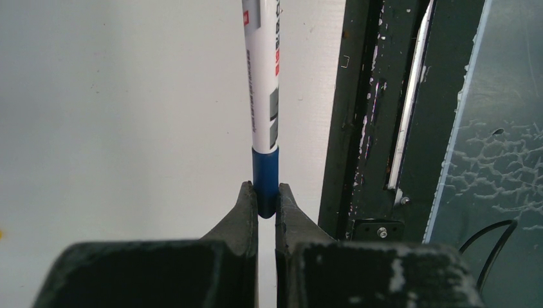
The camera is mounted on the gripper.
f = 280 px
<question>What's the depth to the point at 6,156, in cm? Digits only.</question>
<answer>30.2</answer>
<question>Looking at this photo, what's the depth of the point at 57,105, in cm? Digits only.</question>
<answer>29.3</answer>
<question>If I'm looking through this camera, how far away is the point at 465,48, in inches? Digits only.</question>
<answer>12.6</answer>
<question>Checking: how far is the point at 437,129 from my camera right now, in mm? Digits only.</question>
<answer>347</answer>
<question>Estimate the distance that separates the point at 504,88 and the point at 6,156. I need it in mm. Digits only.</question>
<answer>590</answer>
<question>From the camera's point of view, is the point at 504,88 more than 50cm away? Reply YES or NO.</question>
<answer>NO</answer>
